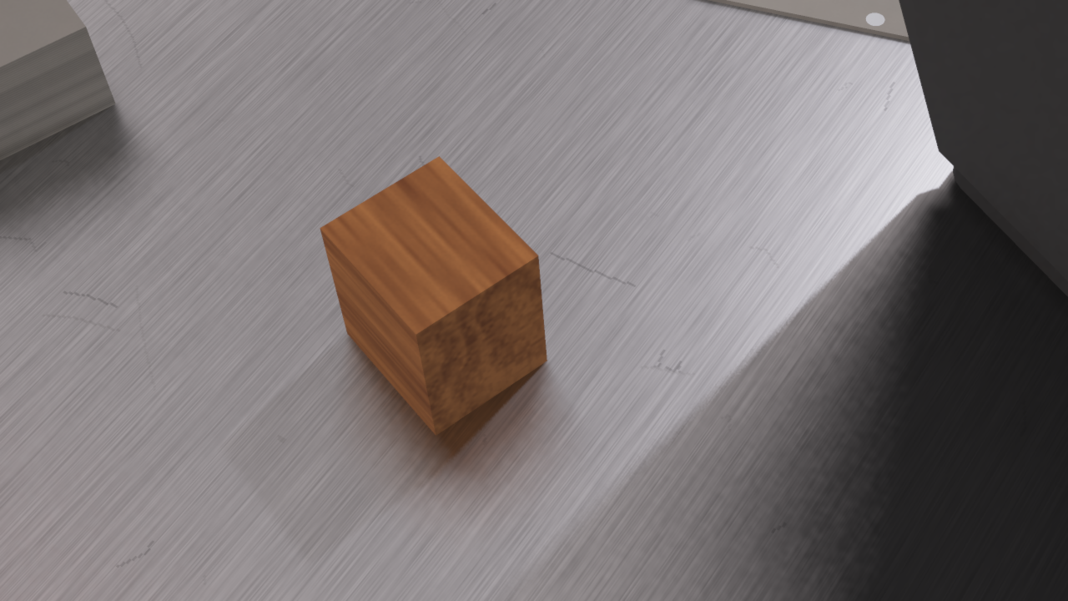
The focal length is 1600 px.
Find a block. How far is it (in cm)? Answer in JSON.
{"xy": [438, 293], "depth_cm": 34.2}
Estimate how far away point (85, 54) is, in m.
0.419
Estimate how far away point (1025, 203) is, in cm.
36.1
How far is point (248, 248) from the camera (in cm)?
40.5
